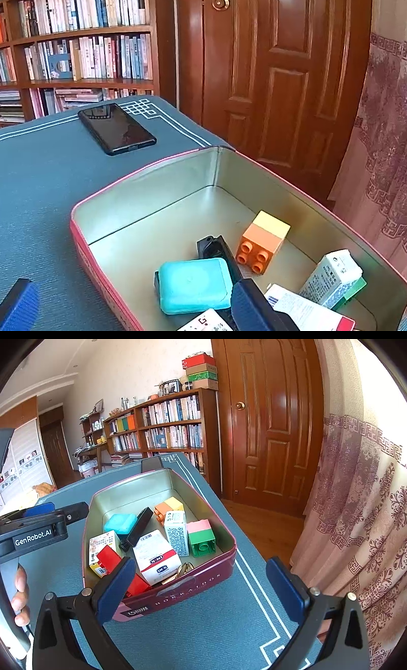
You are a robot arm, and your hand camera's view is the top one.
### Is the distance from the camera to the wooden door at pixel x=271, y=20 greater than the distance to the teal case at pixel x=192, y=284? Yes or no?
yes

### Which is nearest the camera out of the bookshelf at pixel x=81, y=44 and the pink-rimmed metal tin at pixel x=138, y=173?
the pink-rimmed metal tin

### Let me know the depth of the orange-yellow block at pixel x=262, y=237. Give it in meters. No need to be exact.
0.23 meters

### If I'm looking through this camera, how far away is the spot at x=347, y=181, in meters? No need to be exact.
1.20 meters

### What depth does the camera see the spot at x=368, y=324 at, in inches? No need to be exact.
8 inches

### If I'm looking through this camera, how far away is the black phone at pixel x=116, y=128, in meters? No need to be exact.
0.44 meters

